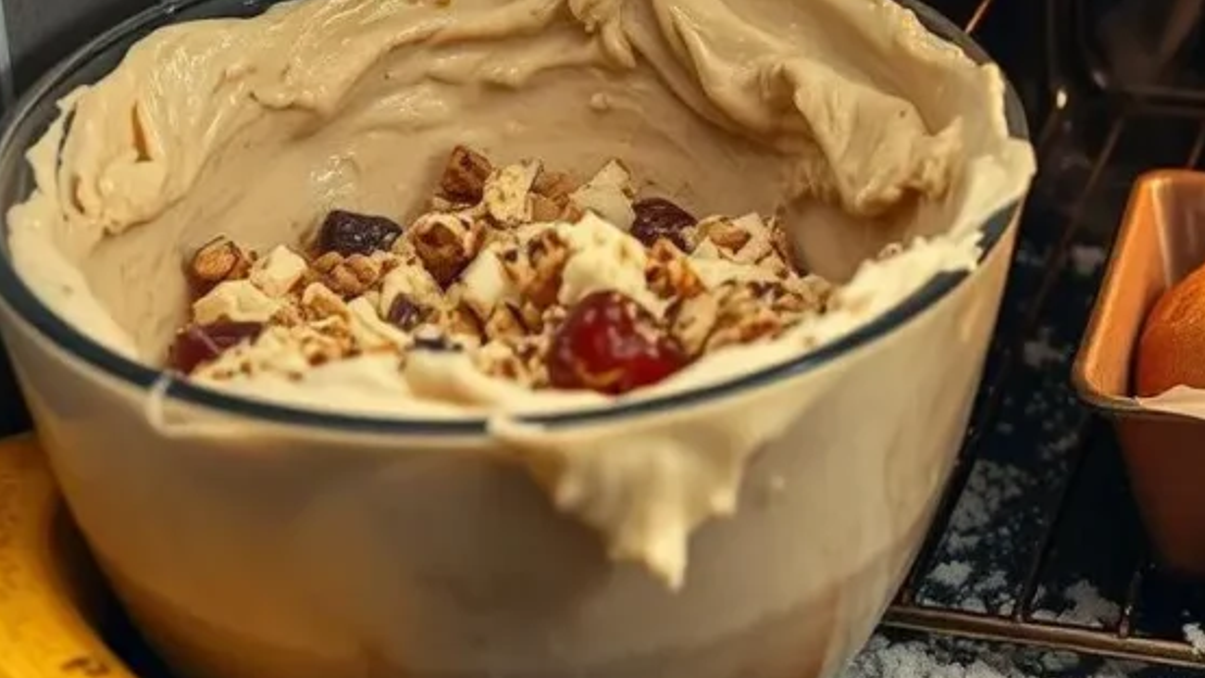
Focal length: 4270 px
For this image, determine the depth of point (638, 553). Give it in cm. Round it. Don't use digits. -> Eighty-five centimetres.
What's the depth to the dried cranberry at (612, 348), in cm? Round it. Don't use digits. -> Ninety centimetres.
Is distance camera to point (368, 133) smaller than 46 centimetres? Reply YES or NO. -> NO.
Work out how far point (505, 448) is from the camera's viewpoint. Give it in cm. Round it. Don't use digits. -> Eighty-five centimetres.
